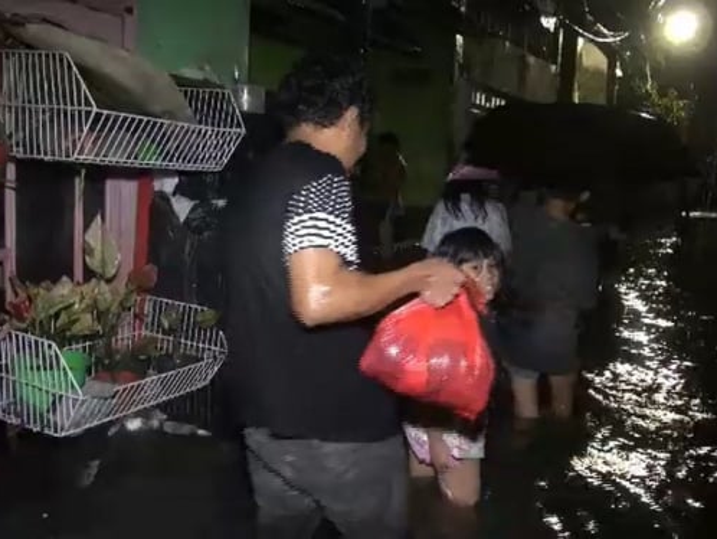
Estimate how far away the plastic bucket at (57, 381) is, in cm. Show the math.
Endpoints: (13, 365), (90, 365)
Real span ≈ 34.8 cm
Span in the image = 90 - 13 = 77 px
Focal length ≈ 870 px
Depth = focal length * real span / span in the image = 870 * 34.8 / 77 = 393.2 cm
